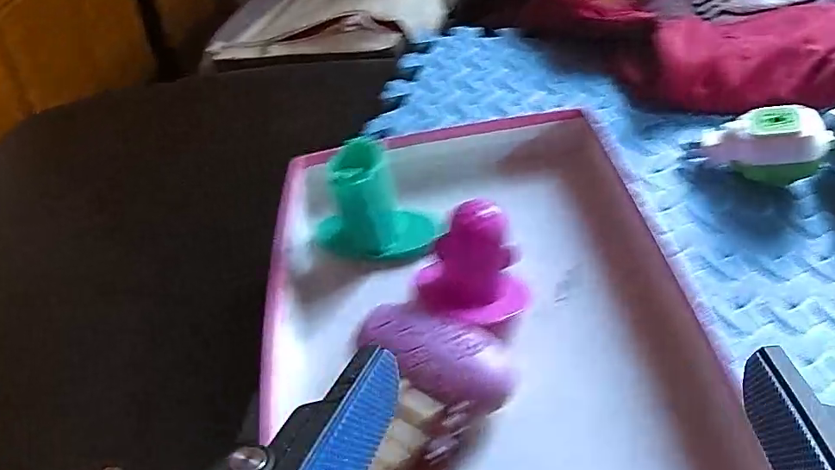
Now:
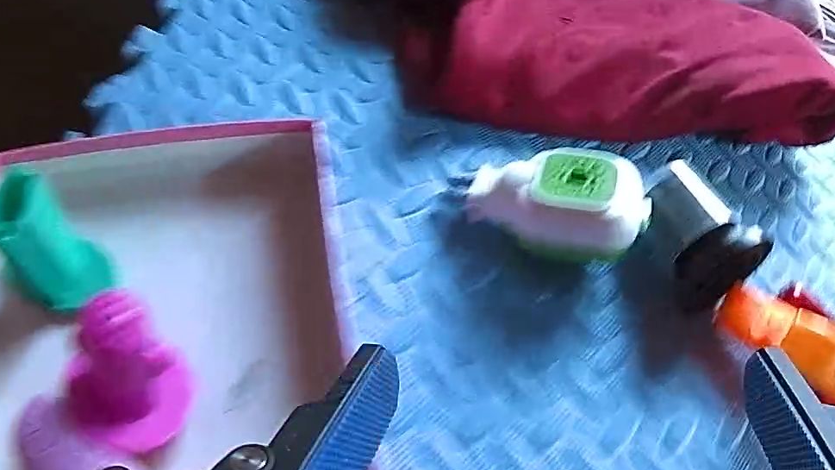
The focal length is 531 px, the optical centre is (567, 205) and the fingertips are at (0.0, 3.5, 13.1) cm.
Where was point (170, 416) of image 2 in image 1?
[513, 301]
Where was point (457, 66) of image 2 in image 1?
[667, 73]
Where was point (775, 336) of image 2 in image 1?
out of view
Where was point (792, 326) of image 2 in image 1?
out of view
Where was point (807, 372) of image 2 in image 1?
out of view
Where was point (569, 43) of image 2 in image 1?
[739, 49]
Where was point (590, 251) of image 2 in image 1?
[796, 166]
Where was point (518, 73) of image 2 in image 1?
[711, 72]
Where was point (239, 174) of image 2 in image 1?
[529, 155]
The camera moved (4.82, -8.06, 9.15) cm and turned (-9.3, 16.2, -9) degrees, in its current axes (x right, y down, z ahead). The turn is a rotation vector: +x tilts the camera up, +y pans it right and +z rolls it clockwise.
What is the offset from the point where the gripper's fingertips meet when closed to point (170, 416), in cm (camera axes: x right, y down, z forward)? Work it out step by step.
In image 1: (513, 301)
Lens distortion: too large to triangulate
Depth ≈ 14.1 cm
Right of the camera ≈ -14.4 cm
Down from the camera ≈ 7.7 cm
Offset = (right, down, depth) - fingertips = (-14.4, 7.7, 14.1) - (0.0, 3.5, 13.1) = (-14.4, 4.2, 1.0) cm
Is that point where the fingertips would close? no
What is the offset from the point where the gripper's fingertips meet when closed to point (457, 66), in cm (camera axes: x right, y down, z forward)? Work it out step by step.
In image 1: (667, 73)
Lens distortion: too large to triangulate
Depth ≈ 26.9 cm
Right of the camera ≈ -5.8 cm
Down from the camera ≈ -7.3 cm
Offset = (right, down, depth) - fingertips = (-5.8, -7.3, 26.9) - (0.0, 3.5, 13.1) = (-5.8, -10.8, 13.8) cm
Is that point where the fingertips would close? no
